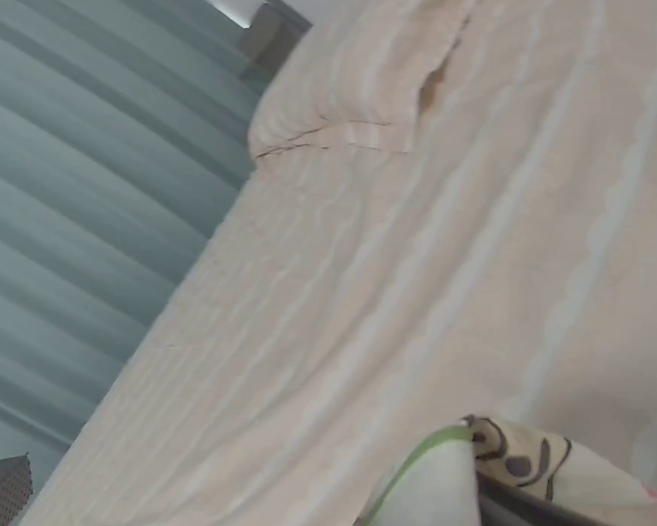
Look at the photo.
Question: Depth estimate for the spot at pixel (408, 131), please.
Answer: It's 44.9 cm away.

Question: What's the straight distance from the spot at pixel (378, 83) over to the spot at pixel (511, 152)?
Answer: Looks like 21.9 cm.

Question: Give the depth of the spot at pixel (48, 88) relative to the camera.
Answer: Close to 101.4 cm.

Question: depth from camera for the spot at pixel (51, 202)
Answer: Approximately 108.7 cm.

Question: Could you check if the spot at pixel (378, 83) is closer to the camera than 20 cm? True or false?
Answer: False

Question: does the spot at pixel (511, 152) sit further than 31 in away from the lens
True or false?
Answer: False

